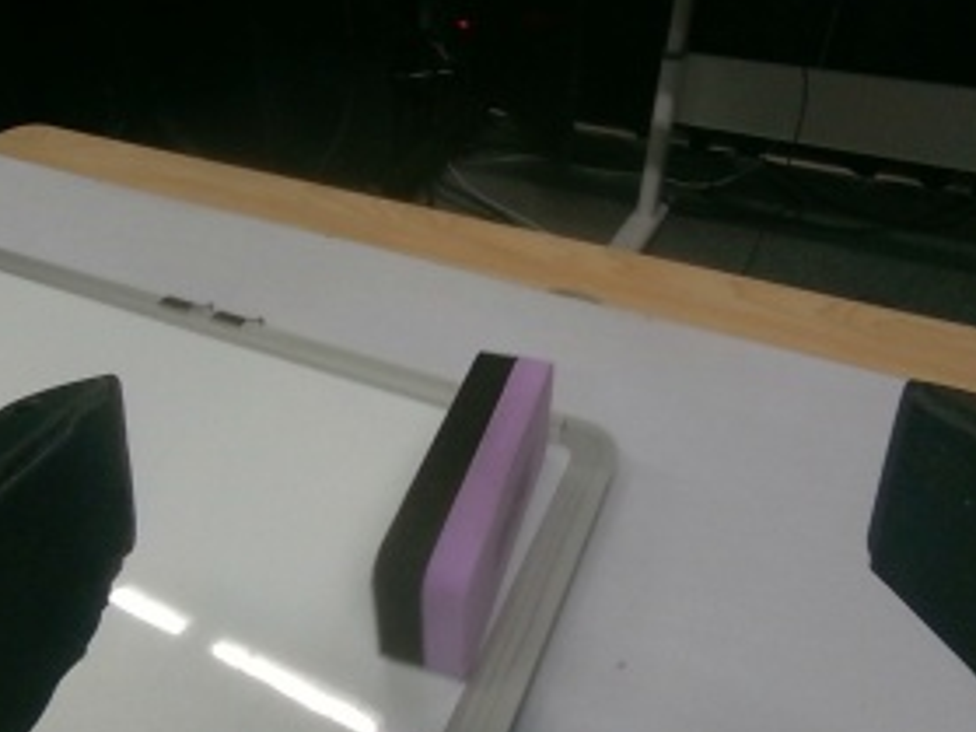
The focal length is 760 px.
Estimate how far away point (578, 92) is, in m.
1.896
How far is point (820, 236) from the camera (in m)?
1.796
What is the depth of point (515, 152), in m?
2.146
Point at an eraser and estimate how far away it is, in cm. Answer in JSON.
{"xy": [453, 534], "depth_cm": 21.9}
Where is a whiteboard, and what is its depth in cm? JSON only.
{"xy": [236, 688], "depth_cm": 23.3}
